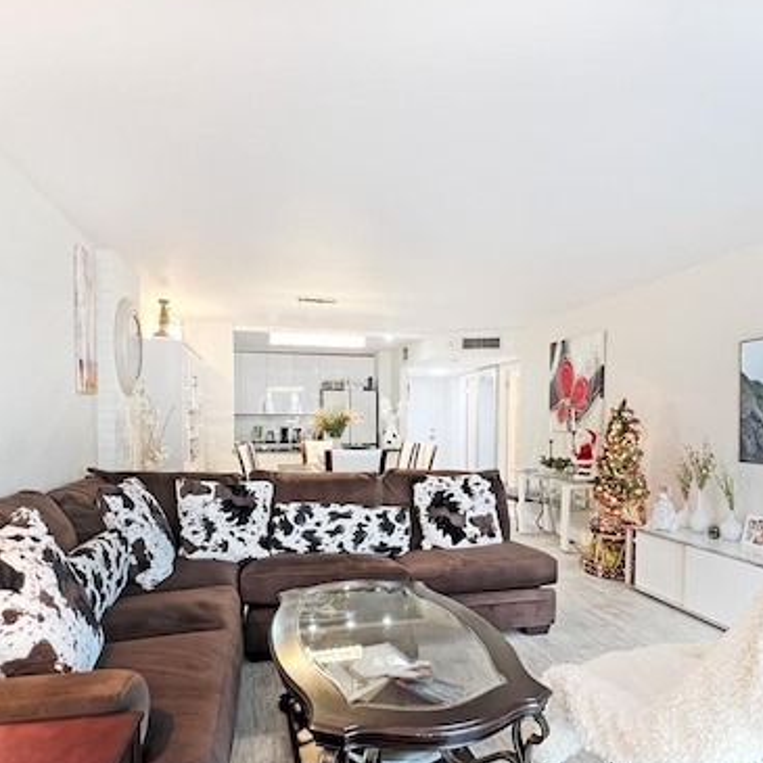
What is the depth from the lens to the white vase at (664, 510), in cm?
399.2
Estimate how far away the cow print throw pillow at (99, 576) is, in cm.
222.3
